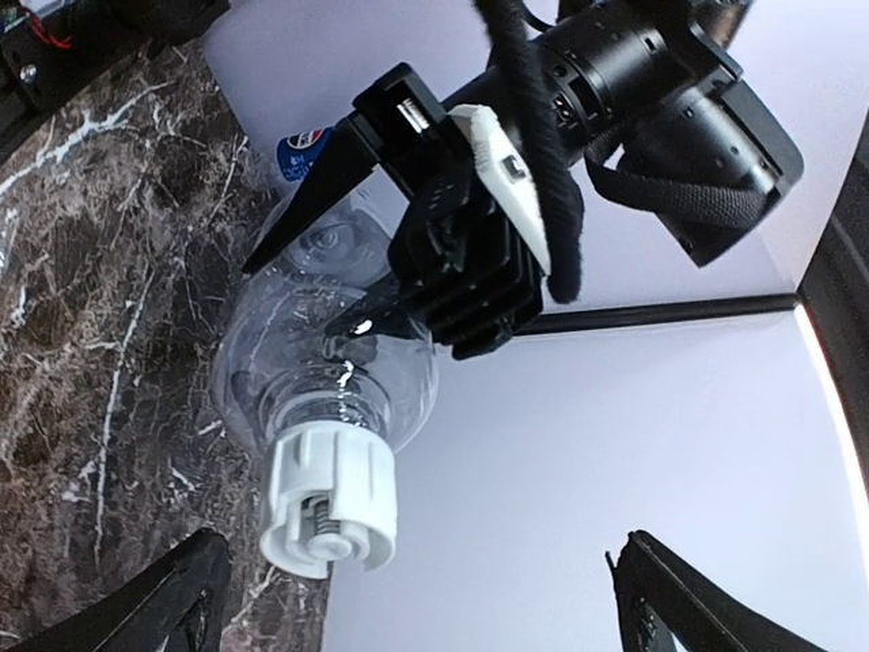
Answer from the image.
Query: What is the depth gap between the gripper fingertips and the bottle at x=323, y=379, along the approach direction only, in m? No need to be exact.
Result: ~0.03 metres
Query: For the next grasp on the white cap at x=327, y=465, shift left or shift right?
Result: Left
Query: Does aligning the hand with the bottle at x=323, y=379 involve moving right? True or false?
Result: False
